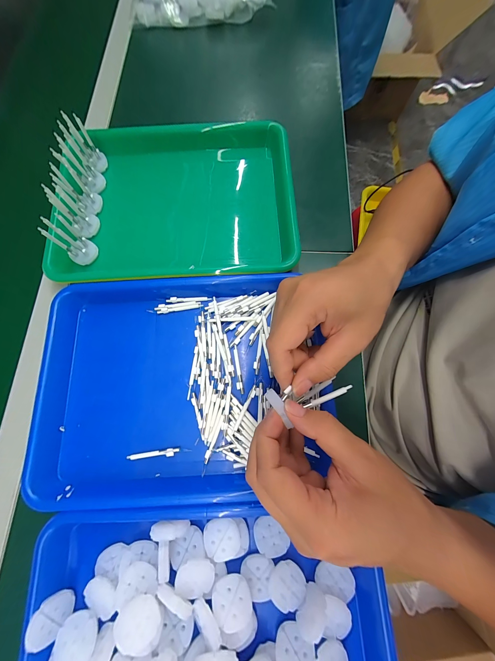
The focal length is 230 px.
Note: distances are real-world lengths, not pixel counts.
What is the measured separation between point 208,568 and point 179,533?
0.144ft

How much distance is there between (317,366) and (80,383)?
0.923ft

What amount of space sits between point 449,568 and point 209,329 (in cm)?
28.3

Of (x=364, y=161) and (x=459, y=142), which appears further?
(x=364, y=161)

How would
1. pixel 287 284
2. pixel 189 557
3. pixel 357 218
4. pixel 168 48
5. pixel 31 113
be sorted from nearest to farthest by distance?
pixel 287 284
pixel 189 557
pixel 168 48
pixel 357 218
pixel 31 113

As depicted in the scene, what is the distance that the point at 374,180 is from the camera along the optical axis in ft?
4.258

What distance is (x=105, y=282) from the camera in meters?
0.286

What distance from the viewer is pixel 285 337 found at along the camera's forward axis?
18.1 cm

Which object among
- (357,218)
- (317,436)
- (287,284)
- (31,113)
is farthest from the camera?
(31,113)

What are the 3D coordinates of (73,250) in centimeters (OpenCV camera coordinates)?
(-23.1, -10.5, 29.8)

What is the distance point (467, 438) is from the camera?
254 mm

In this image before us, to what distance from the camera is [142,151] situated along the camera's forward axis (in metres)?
0.352

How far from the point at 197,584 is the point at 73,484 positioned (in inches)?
6.43

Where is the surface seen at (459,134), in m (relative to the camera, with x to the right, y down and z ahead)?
(0.244, -0.226, 0.281)

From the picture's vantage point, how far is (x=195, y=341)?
29.3 centimetres

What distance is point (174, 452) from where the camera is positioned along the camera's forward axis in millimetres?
256

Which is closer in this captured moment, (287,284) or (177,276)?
(287,284)

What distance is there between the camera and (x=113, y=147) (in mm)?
348

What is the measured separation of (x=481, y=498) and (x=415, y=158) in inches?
67.22

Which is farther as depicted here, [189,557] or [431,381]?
[431,381]

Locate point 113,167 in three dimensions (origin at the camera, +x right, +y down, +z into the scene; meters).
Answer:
(-0.211, -0.251, 0.356)

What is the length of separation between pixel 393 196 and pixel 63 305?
1.465 feet

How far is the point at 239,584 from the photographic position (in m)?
0.214
